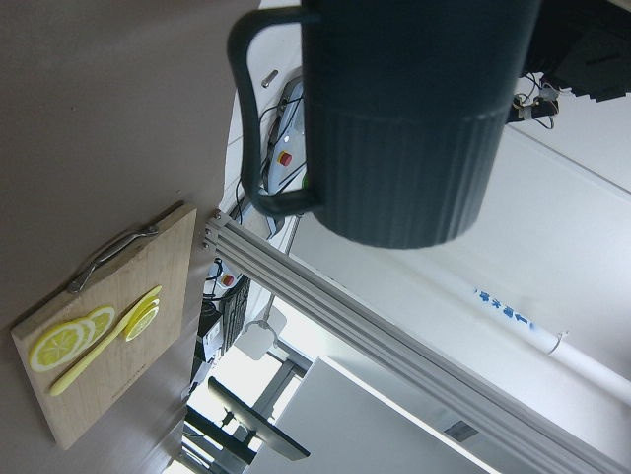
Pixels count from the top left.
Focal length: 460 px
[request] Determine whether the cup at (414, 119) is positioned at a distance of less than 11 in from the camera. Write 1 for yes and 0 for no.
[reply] 1
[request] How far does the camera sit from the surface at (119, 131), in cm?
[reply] Roughly 39 cm from the viewpoint.
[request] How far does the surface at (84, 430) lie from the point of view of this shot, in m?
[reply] Estimated at 0.66 m.
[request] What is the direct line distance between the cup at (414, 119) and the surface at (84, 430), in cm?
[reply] I get 70 cm.
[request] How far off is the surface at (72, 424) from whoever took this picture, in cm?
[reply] Roughly 61 cm from the viewpoint.
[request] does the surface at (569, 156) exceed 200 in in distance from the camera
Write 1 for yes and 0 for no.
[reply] 0
